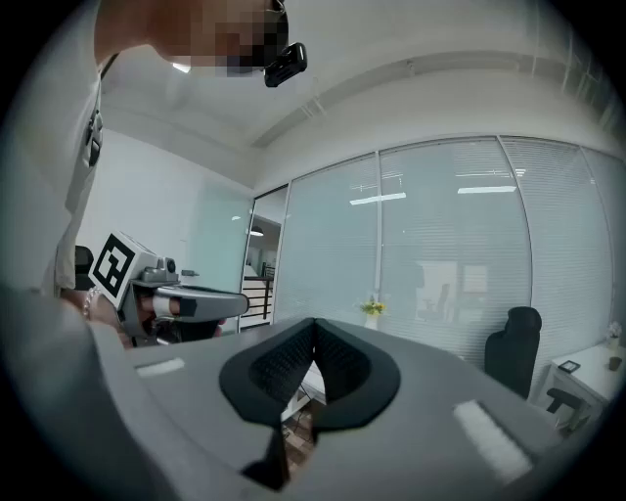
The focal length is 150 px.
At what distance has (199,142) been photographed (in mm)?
1671

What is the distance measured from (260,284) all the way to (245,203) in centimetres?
155.3

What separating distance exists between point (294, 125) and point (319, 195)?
1669mm

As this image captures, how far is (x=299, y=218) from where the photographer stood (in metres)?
1.58

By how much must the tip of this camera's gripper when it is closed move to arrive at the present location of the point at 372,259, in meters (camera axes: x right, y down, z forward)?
(0.425, 0.053, 0.929)

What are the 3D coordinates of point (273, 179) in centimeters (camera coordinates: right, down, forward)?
(-63.4, -100.0, 208.4)

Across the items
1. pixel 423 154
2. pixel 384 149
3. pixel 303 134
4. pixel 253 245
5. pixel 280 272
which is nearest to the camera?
pixel 423 154

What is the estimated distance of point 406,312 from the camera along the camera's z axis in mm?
823

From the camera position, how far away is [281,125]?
2.06 meters

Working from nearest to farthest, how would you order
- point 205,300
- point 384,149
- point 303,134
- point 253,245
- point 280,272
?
point 205,300 < point 384,149 < point 280,272 < point 303,134 < point 253,245

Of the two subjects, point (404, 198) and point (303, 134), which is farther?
point (303, 134)

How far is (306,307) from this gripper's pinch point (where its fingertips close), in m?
1.31

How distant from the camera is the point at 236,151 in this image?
2.14m

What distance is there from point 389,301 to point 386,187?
2.812 ft

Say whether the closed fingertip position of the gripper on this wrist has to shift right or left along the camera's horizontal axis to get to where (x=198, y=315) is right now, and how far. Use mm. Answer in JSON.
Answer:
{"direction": "left", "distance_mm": 103}

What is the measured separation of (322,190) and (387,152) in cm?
71.8

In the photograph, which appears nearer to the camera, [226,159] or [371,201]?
[371,201]

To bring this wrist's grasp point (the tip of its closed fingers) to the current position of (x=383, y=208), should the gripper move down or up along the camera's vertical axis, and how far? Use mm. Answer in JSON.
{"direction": "up", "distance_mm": 330}

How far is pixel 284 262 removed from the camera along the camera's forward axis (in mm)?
1597

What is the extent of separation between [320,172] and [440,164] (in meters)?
1.15

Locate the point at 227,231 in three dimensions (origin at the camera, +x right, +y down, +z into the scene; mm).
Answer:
(-1361, -216, 2084)

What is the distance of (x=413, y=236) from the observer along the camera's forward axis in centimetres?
88.5

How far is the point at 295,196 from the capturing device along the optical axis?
1.70m

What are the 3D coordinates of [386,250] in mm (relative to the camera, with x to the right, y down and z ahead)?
(508, 33, 983)

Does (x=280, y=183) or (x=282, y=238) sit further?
(x=280, y=183)

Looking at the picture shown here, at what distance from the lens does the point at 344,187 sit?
1.30 m

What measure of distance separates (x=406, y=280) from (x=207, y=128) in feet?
10.97
